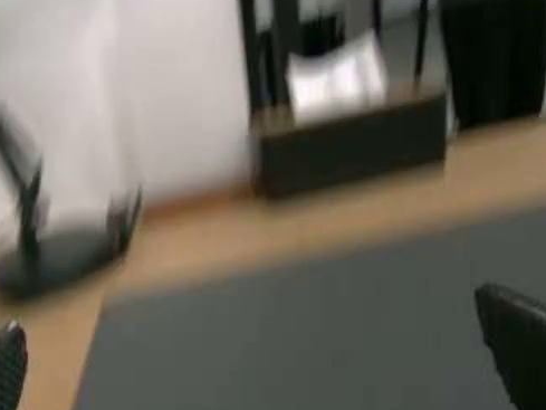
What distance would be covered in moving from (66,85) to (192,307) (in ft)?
1.410

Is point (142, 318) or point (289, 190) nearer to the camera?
point (142, 318)

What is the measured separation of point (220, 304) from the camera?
0.446 meters

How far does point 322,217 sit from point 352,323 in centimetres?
19.4

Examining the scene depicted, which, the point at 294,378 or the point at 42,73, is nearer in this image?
the point at 294,378

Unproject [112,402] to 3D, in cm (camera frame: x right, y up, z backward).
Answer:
(-11.0, -10.2, -35.7)

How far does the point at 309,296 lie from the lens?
0.447 m

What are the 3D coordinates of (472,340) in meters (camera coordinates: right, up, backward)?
(0.134, -0.069, -0.383)

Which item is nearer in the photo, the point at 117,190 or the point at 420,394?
the point at 420,394

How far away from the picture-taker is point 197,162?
778 mm

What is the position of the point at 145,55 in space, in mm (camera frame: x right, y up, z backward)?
(-177, 156, -755)

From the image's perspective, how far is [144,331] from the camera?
422 mm

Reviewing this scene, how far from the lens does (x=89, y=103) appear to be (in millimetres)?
762

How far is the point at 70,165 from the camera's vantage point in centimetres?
76.2

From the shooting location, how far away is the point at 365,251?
0.507 m

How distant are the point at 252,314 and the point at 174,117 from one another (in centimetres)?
39.5

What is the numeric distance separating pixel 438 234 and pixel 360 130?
0.179m

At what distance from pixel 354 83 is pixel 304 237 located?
0.237 metres

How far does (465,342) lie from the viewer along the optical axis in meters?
0.381

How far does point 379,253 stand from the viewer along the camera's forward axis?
19.85 inches

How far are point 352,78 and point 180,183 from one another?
259 mm
